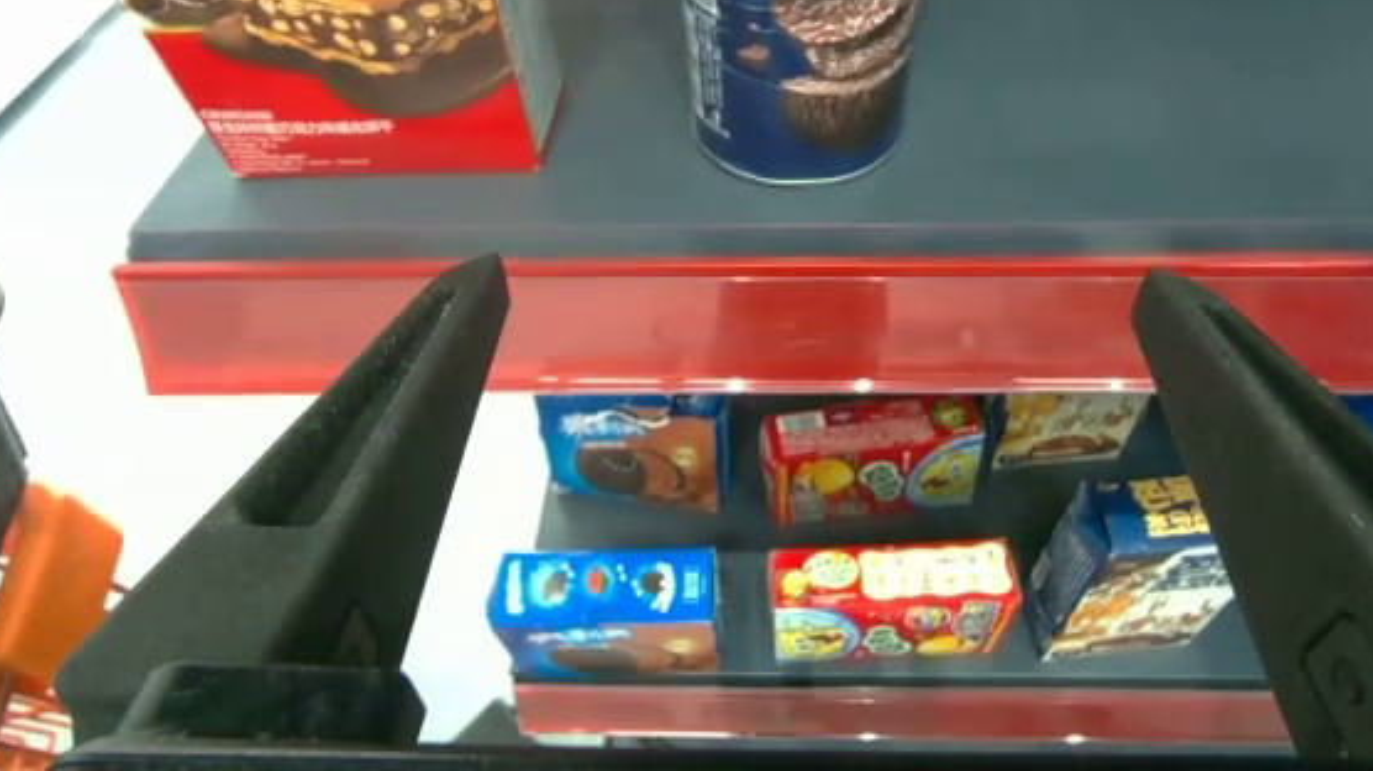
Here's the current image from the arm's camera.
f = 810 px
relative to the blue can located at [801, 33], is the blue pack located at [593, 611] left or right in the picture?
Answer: left
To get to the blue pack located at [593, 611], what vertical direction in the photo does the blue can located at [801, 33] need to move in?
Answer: down
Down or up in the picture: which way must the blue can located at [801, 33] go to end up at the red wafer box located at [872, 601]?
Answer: down
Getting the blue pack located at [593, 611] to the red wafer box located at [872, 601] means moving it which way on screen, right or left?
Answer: right
